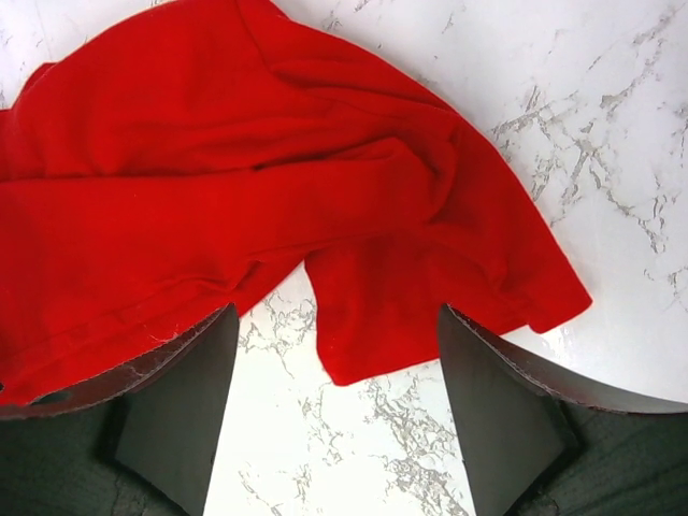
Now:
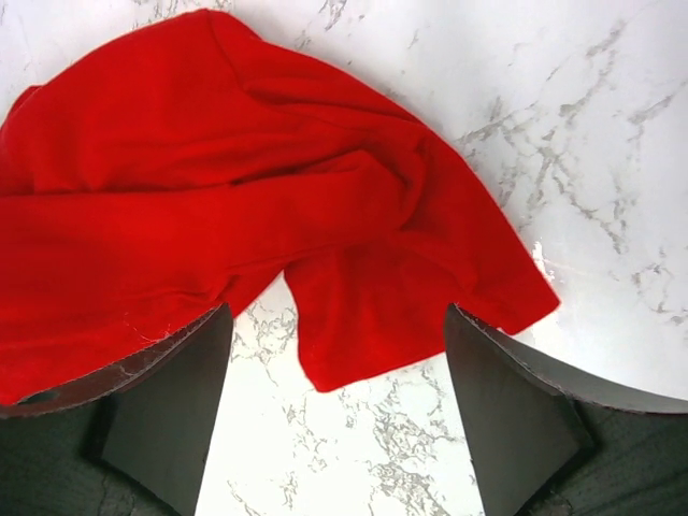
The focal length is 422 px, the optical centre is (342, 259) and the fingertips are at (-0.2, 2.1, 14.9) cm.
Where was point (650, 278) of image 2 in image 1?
[686, 279]
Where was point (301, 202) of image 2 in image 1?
[326, 191]
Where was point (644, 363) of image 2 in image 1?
[677, 366]
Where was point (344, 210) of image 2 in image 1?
[371, 199]
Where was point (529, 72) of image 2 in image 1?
[570, 60]
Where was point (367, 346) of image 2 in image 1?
[388, 340]
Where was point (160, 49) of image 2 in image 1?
[183, 27]
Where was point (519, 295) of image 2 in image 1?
[549, 292]
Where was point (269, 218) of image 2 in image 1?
[291, 206]
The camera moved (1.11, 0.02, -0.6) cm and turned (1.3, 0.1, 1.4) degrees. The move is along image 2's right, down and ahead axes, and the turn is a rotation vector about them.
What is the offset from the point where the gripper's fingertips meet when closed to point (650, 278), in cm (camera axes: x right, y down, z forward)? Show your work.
Same point in image 1: (686, 279)
Lens distortion: small
With the camera's turn undone = (686, 279) rotated by (-1.3, -0.1, -1.4) degrees = (686, 280)
Shift in x = 686 − 650 = 36 px
Pixels from centre = 686 − 342 = 344 px
Depth = (focal length × move right − pixels from centre × move ahead) ÷ shift = (422 × 1.11 − 344 × (-0.6)) ÷ 36 = (468.42 − (-206.4)) ÷ 36 = 674.82 ÷ 36 = 18.7 cm
Right of the camera ≈ 13.9 cm
Down from the camera ≈ 0.9 cm
Offset = (right, down, depth) − fingertips = (13.9, 0.9, 18.7) − (-0.2, 2.1, 14.9) = (14.1, -1.2, 3.8) cm
If I closed now, would that point be between the fingertips? no
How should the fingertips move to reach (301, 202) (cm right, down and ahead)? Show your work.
Same point in image 1: (326, 191)
Lens distortion: small
With the camera's turn undone = (326, 191) rotated by (-1.3, -0.1, -1.4) degrees = (324, 201)
Shift in x = 324 − 301 = 23 px
Pixels from centre = 324 − 342 = -18 px
Depth = (focal length × move right − pixels from centre × move ahead) ÷ shift = (422 × 1.11 − (-18) × (-0.6)) ÷ 23 = (468.42 − 10.8) ÷ 23 = 457.62 ÷ 23 = 19.9 cm
Right of the camera = (x − centre x) × depth ÷ focal length = (301 − 342) × 19.9 ÷ 422 = -1.9 cm
Down from the camera = (y − centre y) × depth ÷ focal length = (202 − 259) × 19.9 ÷ 422 = -2.7 cm
Offset = (right, down, depth) − fingertips = (-1.9, -2.7, 19.9) − (-0.2, 2.1, 14.9) = (-1.7, -4.8, 5.0) cm
If I closed now, would that point be between the fingertips? no
